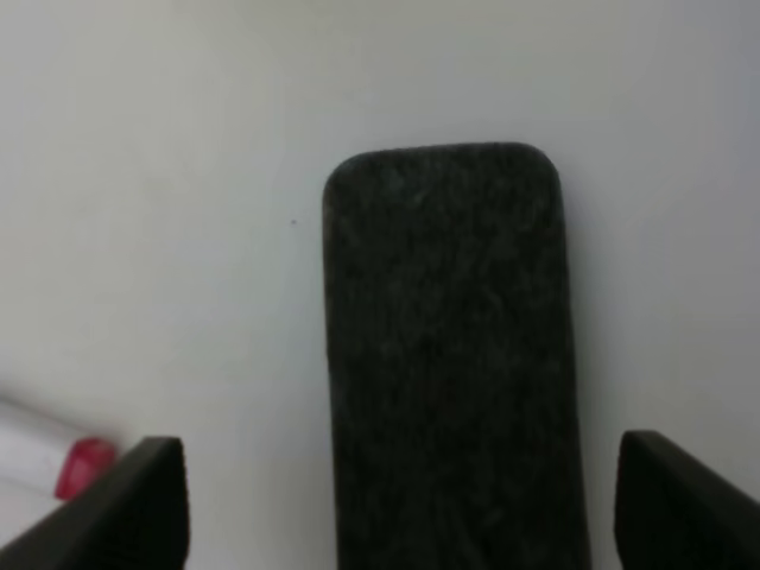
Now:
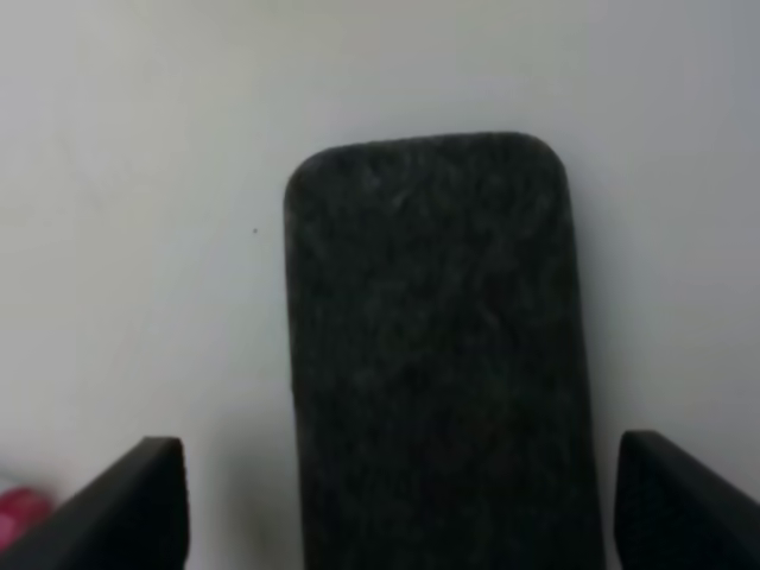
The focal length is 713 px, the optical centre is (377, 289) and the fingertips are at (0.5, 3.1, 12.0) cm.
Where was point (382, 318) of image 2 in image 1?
[404, 297]
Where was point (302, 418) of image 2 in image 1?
[335, 379]
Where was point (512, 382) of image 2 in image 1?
[511, 353]
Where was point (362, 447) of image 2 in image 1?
[385, 404]
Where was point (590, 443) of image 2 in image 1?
[574, 404]
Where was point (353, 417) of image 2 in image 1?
[376, 379]
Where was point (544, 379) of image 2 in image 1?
[538, 350]
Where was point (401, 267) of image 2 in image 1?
[420, 255]
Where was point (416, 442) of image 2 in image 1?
[426, 399]
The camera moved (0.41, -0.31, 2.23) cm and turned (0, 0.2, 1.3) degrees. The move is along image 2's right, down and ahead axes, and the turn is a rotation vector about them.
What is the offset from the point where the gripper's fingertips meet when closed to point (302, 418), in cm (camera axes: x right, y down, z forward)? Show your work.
Match in image 1: (335, 379)
Lens distortion: small
With the camera's turn undone = (335, 379) rotated by (0, -0.2, -1.3) degrees = (335, 380)
Shift in y = 380 - 418 = -38 px
Pixels from centre = 380 - 289 = 91 px
Depth = (focal length * move down - pixels from centre * move ahead) / shift = (713 * (-0.31) - 91 * 2.23) / (-38) = (-221.03 - 202.93) / (-38) = -423.96 / (-38) = 11.2 cm
Right of the camera = (x - centre x) * depth / focal length = (302 - 377) * 11.2 / 713 = -1.2 cm
Down from the camera = (y - centre y) * depth / focal length = (418 - 289) * 11.2 / 713 = 2.0 cm
From the fingertips = (right, down, depth) - fingertips = (-1.2, 2.0, 11.2) - (0.5, 3.1, 12.0) = (-1.7, -1.1, -0.8) cm
Between the fingers? maybe
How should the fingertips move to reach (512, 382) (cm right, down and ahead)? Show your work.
Match in image 1: (511, 353)
Lens distortion: small
With the camera's turn undone = (511, 353) rotated by (0, -0.2, -1.3) degrees = (510, 350)
Shift in y = 350 - 382 = -32 px
Pixels from centre = 350 - 289 = 61 px
Depth = (focal length * move down - pixels from centre * move ahead) / shift = (713 * (-0.31) - 61 * 2.23) / (-32) = (-221.03 - 136.03) / (-32) = -357.06 / (-32) = 11.2 cm
Right of the camera = (x - centre x) * depth / focal length = (512 - 377) * 11.2 / 713 = 2.1 cm
Down from the camera = (y - centre y) * depth / focal length = (382 - 289) * 11.2 / 713 = 1.5 cm
From the fingertips = (right, down, depth) - fingertips = (2.1, 1.5, 11.2) - (0.5, 3.1, 12.0) = (1.6, -1.6, -0.8) cm
Between the fingers? maybe
